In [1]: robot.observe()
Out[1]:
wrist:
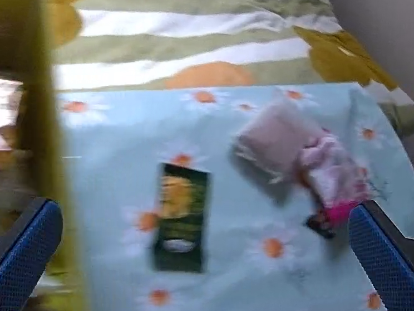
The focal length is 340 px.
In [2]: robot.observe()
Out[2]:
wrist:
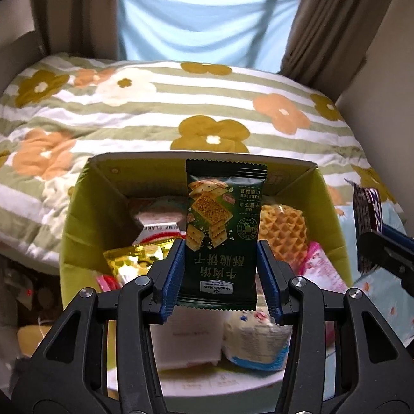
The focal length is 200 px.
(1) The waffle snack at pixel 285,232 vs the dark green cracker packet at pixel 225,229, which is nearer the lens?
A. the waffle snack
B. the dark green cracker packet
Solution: B
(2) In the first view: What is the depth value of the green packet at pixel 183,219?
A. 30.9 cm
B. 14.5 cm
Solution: A
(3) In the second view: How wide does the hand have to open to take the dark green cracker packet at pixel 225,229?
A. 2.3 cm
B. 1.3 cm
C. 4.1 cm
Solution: C
